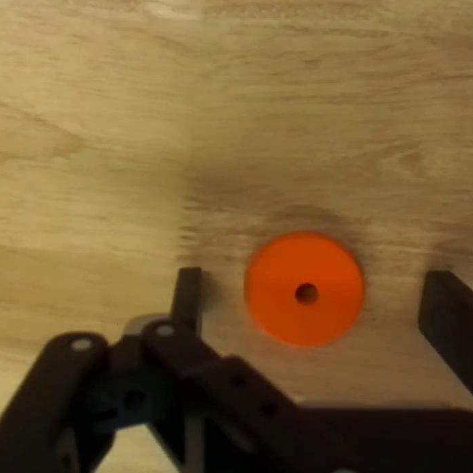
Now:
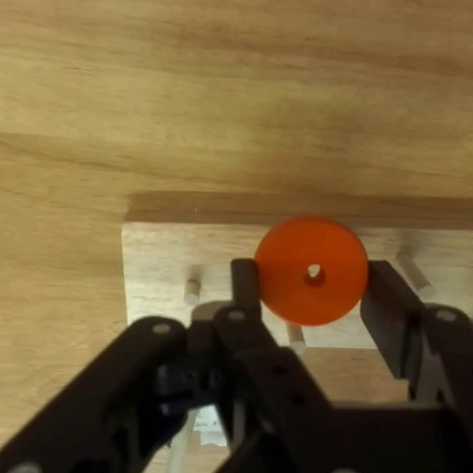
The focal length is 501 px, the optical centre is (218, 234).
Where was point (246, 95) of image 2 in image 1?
hidden
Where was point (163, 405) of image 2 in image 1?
on the gripper
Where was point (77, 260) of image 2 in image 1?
out of view
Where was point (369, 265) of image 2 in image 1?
on the gripper
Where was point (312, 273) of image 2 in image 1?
moved
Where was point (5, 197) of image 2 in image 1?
out of view
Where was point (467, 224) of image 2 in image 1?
out of view
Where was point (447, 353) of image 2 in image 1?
on the gripper
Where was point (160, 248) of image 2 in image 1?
out of view
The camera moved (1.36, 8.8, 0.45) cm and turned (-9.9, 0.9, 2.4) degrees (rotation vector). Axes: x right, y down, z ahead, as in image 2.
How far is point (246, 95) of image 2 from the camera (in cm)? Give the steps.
Match in image 1: hidden, so can't triangulate
Depth by eye ≈ 18.1 cm
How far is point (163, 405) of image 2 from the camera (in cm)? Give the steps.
Match in image 1: it moves with the camera, so can't triangulate
Depth by eye ≈ 11.7 cm
